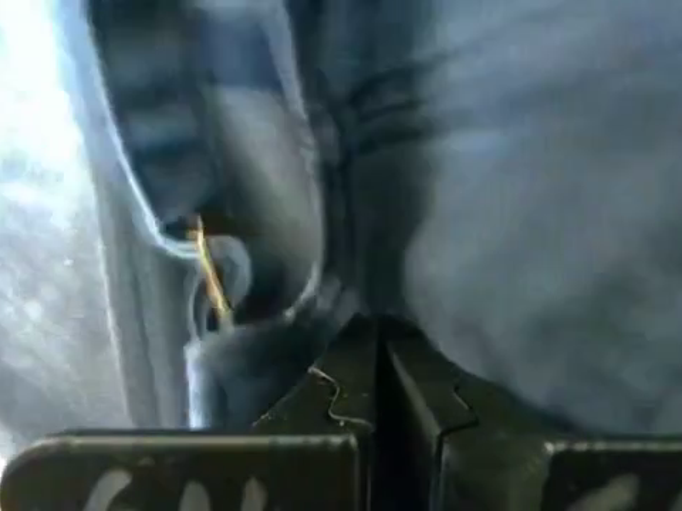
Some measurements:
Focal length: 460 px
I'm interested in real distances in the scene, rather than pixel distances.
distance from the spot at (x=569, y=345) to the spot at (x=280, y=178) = 8cm.
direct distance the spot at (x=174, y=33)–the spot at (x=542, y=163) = 10cm.
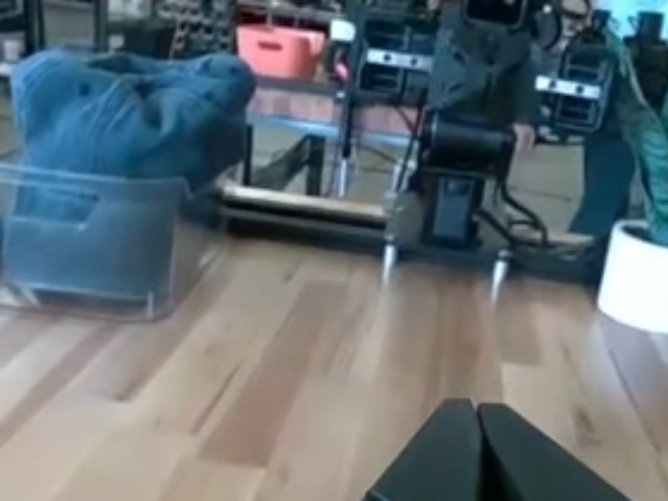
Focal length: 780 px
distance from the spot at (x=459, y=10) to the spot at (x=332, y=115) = 125cm.
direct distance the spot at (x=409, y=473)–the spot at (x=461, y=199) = 66cm.
